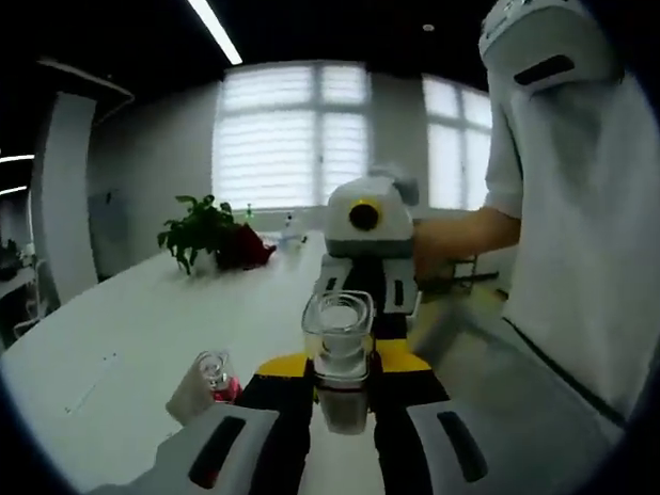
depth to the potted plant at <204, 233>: 0.8 meters
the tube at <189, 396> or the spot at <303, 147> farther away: The spot at <303, 147>
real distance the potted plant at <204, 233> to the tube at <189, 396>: 0.8 meters
